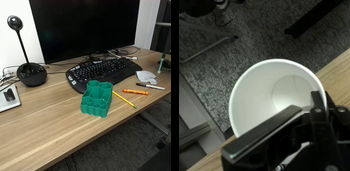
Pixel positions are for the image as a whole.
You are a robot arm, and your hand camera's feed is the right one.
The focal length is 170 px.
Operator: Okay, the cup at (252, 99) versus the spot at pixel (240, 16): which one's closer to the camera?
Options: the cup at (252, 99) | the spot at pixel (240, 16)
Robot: the cup at (252, 99)
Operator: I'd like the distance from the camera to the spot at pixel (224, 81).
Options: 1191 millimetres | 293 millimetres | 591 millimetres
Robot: 1191 millimetres
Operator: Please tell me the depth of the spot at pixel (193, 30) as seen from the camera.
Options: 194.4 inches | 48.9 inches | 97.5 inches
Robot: 48.9 inches
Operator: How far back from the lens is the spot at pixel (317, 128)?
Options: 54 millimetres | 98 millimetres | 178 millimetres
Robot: 98 millimetres
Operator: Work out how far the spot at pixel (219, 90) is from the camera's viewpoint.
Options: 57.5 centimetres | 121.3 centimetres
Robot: 121.3 centimetres
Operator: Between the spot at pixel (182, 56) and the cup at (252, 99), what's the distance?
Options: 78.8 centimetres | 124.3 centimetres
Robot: 124.3 centimetres
